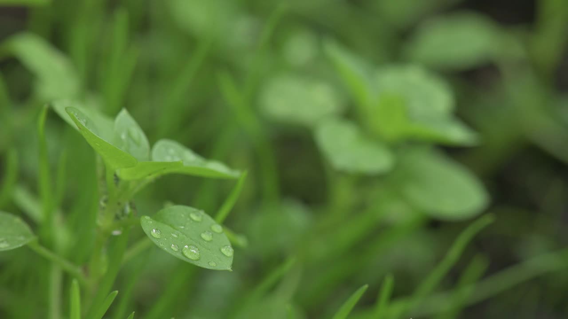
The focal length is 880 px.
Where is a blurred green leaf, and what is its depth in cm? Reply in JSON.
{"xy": [439, 185], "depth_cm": 19.0}
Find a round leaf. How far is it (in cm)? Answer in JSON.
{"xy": [190, 237], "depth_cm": 11.7}
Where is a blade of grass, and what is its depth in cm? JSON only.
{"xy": [447, 261], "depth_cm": 14.9}
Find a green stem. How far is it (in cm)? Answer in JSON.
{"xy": [59, 261], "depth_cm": 12.8}
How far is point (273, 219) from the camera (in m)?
0.194
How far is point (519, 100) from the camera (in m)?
0.257
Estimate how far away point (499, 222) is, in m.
0.236
